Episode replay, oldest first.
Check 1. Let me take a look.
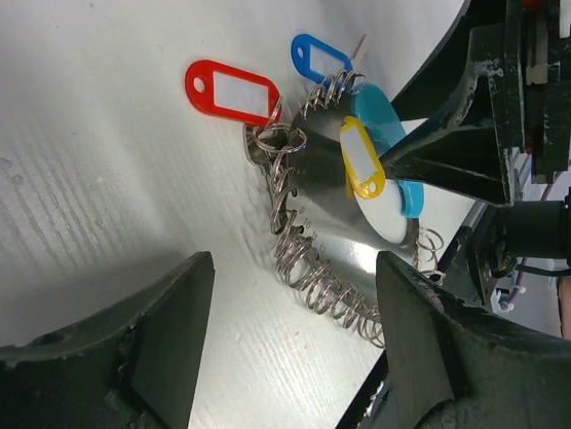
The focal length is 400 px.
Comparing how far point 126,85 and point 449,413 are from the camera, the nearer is point 449,413.
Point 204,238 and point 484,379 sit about 11.7 centimetres from each other.
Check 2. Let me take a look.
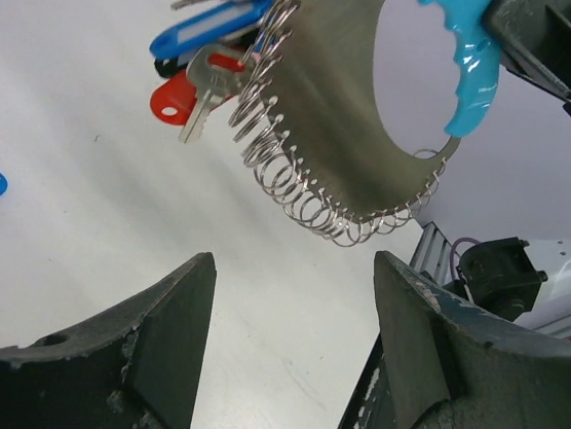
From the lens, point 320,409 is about 32.8 centimetres away.
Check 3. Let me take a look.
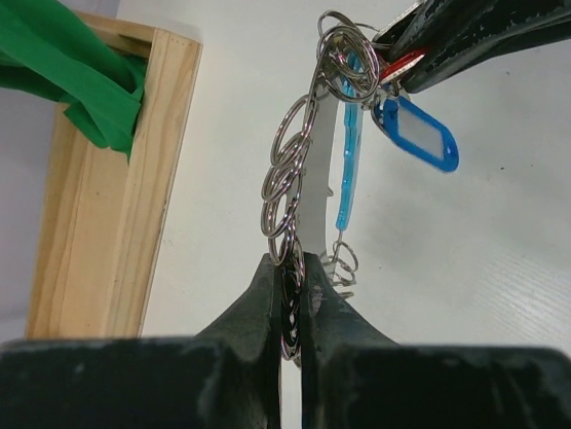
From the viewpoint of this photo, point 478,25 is 10.0 centimetres away.
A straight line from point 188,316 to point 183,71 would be 28.2 centimetres long.
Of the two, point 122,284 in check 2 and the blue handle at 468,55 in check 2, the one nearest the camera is the blue handle at 468,55 in check 2.
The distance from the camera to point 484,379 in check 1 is 6.2 centimetres.
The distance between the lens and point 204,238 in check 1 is 15.9 centimetres.
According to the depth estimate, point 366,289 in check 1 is 24.3 centimetres from the camera.
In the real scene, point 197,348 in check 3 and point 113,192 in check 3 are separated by 59.5 centimetres, point to point.
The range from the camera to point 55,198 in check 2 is 27.2 centimetres.
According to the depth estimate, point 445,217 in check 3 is 28.7 centimetres from the camera.
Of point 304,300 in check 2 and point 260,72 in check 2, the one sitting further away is point 304,300 in check 2.
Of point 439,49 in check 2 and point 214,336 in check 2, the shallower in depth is point 214,336 in check 2.
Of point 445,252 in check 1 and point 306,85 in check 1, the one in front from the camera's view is point 306,85 in check 1.
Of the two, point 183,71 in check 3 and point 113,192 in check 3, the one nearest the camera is point 183,71 in check 3.
